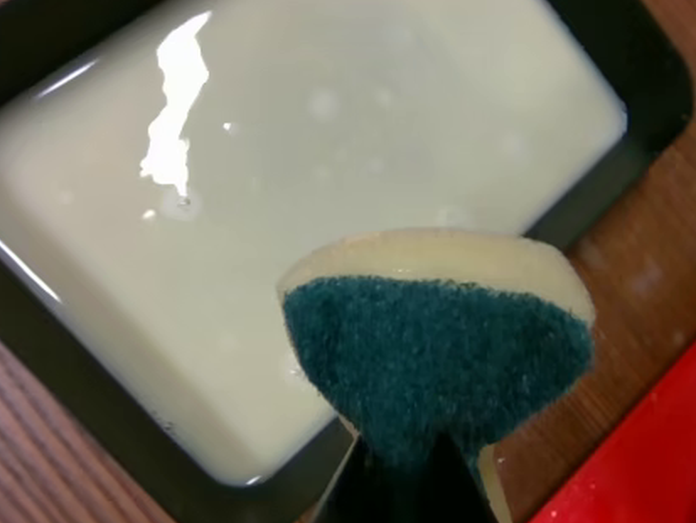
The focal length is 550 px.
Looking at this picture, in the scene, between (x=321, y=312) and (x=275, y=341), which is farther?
(x=275, y=341)

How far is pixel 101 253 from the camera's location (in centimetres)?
21.6

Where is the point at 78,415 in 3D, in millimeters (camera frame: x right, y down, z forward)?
(-83, 48, 179)

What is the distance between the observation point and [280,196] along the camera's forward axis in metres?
0.228

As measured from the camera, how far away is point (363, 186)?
0.767ft

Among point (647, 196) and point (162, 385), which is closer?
point (162, 385)

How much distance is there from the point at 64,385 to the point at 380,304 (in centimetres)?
14.7

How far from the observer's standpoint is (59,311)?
0.696ft

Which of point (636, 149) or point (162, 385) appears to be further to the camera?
point (636, 149)

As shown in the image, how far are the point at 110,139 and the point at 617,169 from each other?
8.36 inches

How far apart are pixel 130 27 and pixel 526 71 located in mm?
170

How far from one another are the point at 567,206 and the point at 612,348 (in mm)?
73

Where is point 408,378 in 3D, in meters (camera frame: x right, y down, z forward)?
(0.009, 0.017, 0.081)

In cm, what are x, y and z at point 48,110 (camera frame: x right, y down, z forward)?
(-11.1, -5.6, 21.7)

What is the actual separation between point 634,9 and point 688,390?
18.1 centimetres

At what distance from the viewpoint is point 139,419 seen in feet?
0.673

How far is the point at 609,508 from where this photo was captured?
0.241 metres

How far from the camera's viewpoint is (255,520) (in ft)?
0.630

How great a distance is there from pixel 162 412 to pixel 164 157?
3.86 inches

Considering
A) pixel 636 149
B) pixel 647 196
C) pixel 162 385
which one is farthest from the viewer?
pixel 647 196

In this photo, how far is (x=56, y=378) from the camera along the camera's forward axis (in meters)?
0.186

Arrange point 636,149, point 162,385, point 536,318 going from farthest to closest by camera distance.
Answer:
point 636,149 → point 162,385 → point 536,318

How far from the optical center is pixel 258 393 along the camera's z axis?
0.220 metres
